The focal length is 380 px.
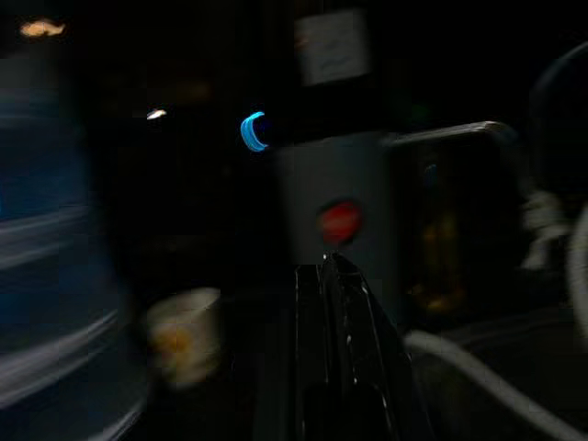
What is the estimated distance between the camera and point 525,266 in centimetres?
49.8

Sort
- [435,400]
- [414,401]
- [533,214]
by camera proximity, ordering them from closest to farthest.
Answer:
1. [414,401]
2. [435,400]
3. [533,214]

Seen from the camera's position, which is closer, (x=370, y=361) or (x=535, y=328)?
(x=370, y=361)

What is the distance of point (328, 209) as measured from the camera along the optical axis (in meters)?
0.368

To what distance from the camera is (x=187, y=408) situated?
38.1 cm

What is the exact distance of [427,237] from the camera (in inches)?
18.43

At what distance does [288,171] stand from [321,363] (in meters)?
0.323

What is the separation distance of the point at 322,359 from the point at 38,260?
324 millimetres

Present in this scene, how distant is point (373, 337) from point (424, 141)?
339 mm

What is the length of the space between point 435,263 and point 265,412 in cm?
45.2

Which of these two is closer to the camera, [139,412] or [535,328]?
[139,412]

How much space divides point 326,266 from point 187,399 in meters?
0.374

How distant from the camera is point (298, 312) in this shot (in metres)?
0.078

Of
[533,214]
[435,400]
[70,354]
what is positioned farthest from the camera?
[533,214]

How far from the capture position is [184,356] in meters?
0.404

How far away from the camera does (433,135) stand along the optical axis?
0.368 meters

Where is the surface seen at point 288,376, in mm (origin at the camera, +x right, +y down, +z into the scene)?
(-1, 28, 67)

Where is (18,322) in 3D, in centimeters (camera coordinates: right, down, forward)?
(-22.0, 8.3, 29.7)

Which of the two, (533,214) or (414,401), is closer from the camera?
(414,401)

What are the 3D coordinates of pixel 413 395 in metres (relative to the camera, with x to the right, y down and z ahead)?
(0.020, 0.030, 0.063)

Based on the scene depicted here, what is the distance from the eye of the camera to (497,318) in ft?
1.551

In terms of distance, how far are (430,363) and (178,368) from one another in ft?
0.930

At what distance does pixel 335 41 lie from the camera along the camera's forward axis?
18.90 inches
